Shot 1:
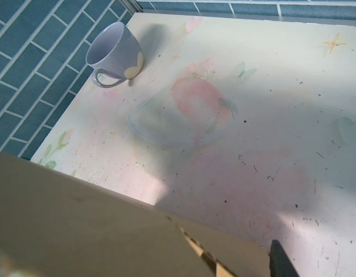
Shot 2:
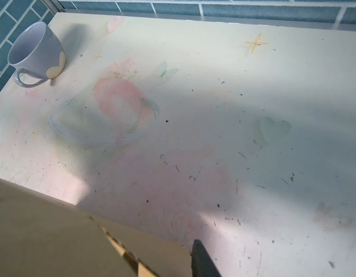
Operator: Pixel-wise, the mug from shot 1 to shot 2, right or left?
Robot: left
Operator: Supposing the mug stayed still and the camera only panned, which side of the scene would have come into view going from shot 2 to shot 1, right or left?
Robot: left
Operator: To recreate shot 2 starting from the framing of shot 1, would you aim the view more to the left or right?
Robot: right
